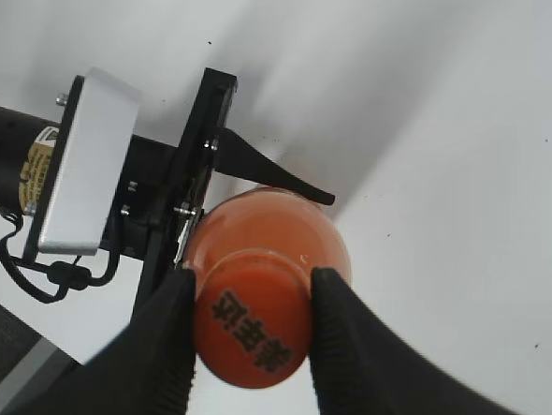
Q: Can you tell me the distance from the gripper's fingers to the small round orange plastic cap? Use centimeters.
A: 1.7 centimetres
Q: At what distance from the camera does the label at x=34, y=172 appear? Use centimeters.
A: 23.6 centimetres
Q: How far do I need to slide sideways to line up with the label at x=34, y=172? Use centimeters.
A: left by 11.1 centimetres
